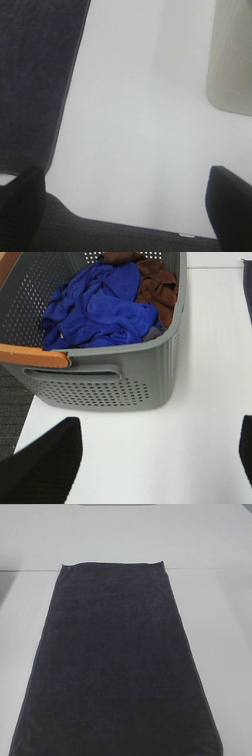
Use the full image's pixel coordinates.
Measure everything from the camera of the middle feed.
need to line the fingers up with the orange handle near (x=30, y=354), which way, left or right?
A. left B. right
A.
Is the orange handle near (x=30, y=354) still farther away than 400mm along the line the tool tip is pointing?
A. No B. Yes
A.
